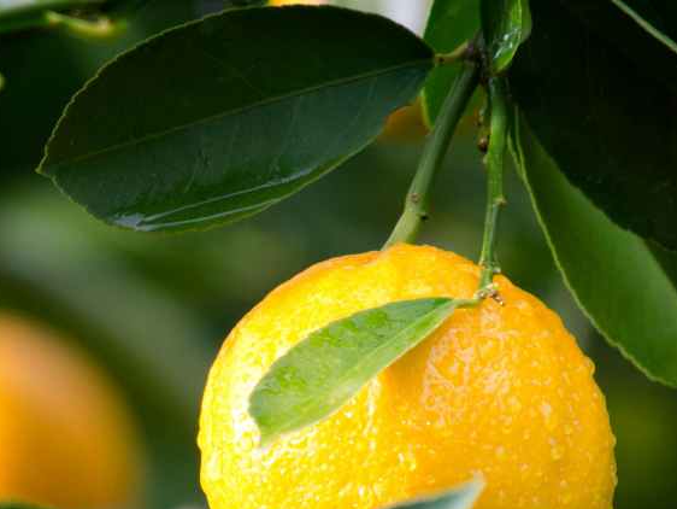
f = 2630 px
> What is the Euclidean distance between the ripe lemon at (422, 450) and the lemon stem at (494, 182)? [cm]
4.7
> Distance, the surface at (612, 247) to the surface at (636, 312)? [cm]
1.2
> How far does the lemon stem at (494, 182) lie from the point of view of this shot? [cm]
43.1
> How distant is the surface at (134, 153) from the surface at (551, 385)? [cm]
7.7
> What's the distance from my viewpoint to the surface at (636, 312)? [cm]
46.9
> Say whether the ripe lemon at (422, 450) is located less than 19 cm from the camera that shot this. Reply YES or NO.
NO
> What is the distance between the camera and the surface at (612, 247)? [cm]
46.8
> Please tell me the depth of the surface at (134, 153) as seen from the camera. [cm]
42.6
